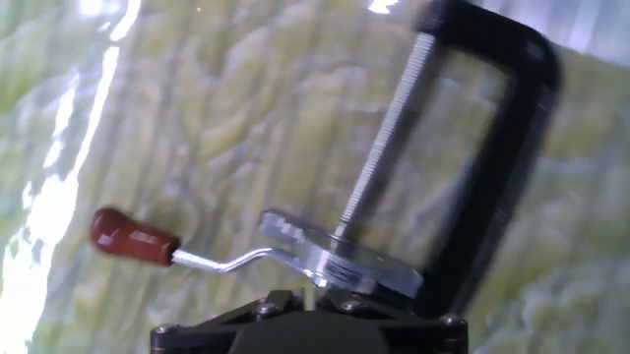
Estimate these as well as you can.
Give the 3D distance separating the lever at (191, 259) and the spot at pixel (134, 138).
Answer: 0.132 meters
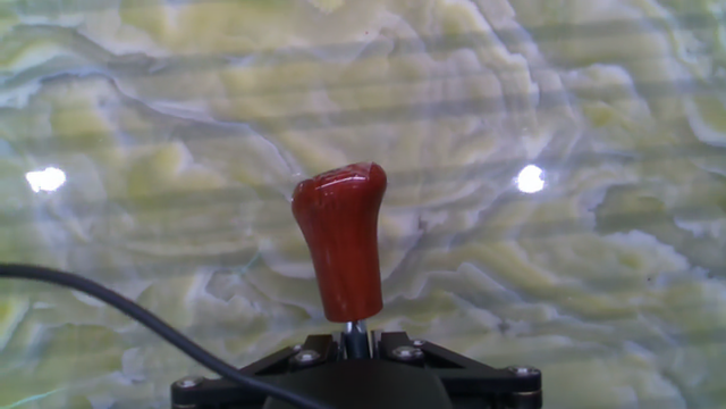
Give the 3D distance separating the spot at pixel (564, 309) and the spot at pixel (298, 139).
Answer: 0.196 meters
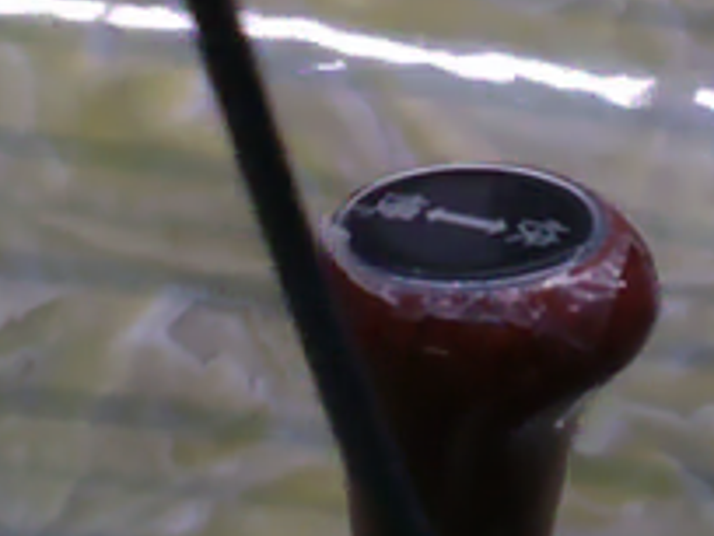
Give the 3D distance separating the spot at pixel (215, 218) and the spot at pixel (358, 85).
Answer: 0.064 meters
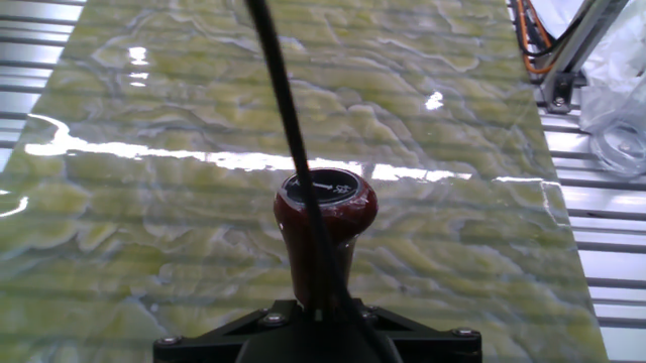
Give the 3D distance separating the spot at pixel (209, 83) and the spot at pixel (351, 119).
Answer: 0.181 meters
